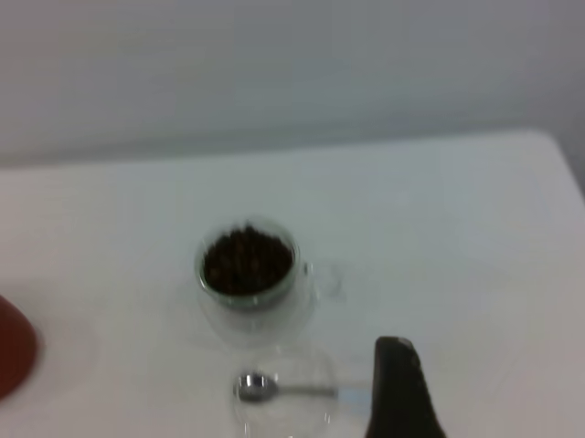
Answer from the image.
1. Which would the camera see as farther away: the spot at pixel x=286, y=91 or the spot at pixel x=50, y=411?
The spot at pixel x=286, y=91, it's more distant.
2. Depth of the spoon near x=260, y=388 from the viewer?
Close to 18.0 inches.
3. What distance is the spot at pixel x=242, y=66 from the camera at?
Around 23.6 inches.
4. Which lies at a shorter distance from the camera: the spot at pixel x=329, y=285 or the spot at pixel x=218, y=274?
The spot at pixel x=218, y=274 is closest.
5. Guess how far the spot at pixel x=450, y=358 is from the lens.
18.2 inches from the camera.
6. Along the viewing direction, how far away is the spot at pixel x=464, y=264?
Maybe 20.5 inches.
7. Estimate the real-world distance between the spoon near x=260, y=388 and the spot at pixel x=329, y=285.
4.6 inches or so.
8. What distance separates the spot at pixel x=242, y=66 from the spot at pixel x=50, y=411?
Close to 15.0 inches.
